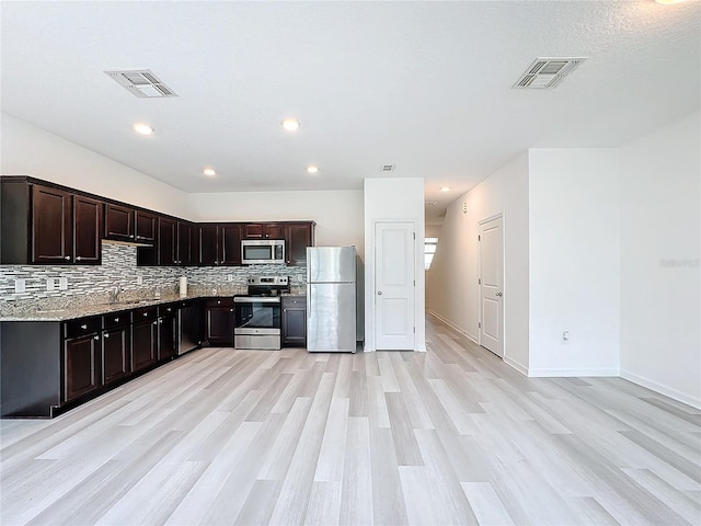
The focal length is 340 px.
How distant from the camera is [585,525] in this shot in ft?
5.64

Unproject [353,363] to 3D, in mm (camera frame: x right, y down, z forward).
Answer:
(38, 1400, 4785)

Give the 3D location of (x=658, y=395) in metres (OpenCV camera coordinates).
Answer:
(3.16, 1.35, 3.51)

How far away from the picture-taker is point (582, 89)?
2.72m

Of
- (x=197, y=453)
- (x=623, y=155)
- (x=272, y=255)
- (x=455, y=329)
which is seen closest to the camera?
(x=197, y=453)

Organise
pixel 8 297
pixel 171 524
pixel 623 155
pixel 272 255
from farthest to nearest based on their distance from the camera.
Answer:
pixel 272 255, pixel 623 155, pixel 8 297, pixel 171 524

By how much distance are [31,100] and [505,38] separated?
370 centimetres

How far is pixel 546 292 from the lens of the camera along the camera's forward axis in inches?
162

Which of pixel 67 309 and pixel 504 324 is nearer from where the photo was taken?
pixel 67 309

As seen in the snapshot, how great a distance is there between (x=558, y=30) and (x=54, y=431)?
460cm

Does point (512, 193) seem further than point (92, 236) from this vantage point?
Yes

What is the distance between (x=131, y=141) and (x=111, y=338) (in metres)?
2.15

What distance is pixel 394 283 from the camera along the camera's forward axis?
17.8ft

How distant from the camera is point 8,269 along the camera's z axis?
316 cm

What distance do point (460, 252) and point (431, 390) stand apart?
396cm

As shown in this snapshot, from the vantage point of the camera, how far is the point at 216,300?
225 inches

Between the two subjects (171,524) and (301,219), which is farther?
(301,219)

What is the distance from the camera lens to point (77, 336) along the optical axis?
3.17 meters

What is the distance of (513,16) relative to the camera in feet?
6.35

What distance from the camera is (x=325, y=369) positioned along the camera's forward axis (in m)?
4.46

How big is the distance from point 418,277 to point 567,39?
3.66 m

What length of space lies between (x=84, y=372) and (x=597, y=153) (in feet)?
19.9

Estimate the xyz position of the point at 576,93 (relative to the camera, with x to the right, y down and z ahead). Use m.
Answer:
(1.84, -1.38, 2.79)
